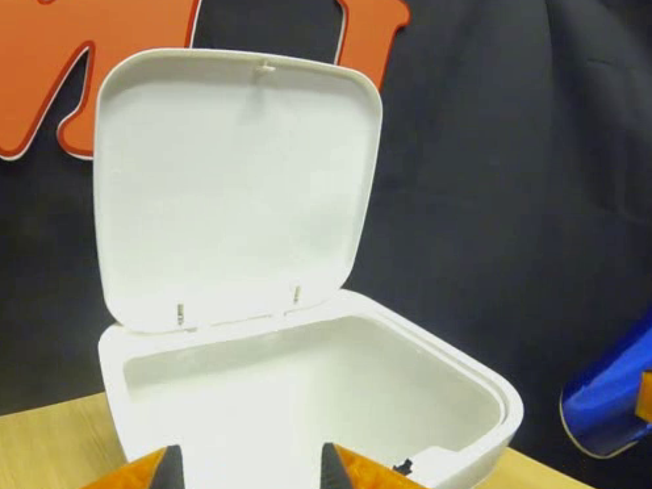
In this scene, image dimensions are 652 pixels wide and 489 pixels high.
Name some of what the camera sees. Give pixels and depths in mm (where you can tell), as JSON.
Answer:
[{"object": "white desktop garbage bin", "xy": [313, 412], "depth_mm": 355}, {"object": "blue can", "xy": [648, 362]}]

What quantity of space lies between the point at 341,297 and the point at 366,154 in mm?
131

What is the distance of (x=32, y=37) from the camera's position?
0.255 metres

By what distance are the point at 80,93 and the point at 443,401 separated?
413 mm

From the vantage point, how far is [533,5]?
2.191ft

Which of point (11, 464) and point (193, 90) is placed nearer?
point (193, 90)

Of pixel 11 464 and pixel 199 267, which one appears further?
pixel 11 464

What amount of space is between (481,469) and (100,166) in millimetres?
279

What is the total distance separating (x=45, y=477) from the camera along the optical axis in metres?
0.344

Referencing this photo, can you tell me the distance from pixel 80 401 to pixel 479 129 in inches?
33.95

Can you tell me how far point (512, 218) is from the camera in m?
0.760

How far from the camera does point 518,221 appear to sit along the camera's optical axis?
76.1 centimetres

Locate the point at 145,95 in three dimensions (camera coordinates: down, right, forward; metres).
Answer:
(-0.092, -0.091, 0.195)

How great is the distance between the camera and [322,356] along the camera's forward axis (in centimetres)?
34.3

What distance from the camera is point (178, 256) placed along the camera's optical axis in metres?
0.246

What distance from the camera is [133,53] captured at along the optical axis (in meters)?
0.330

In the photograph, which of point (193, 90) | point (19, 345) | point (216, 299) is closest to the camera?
point (193, 90)

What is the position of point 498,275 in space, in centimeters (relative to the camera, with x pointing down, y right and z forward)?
(6.0, 33.1, 75.3)
